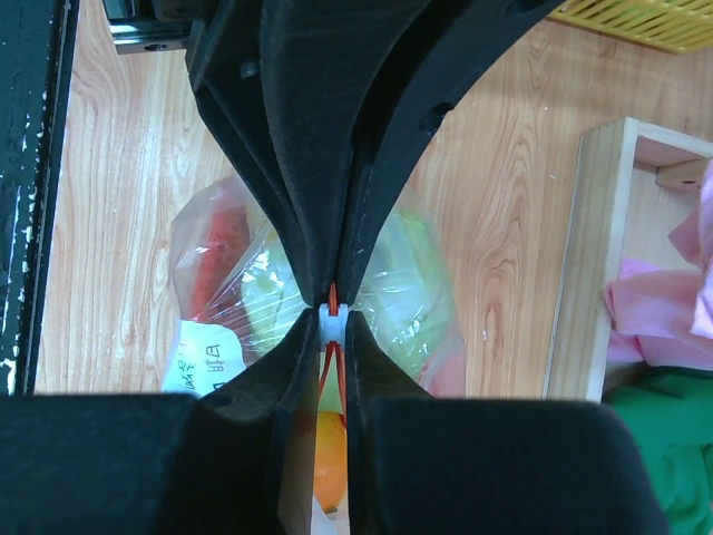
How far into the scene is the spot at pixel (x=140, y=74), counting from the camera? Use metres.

It's roughly 0.315 metres from the lens.

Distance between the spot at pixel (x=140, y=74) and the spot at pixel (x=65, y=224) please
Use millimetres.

Just about 122 millimetres.

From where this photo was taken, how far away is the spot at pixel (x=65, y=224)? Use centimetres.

Around 30.3 centimetres.

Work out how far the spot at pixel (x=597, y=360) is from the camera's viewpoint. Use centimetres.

About 36.3 centimetres.

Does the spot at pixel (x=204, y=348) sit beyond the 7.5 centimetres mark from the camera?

Yep.

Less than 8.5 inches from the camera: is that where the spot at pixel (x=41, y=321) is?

Nope.

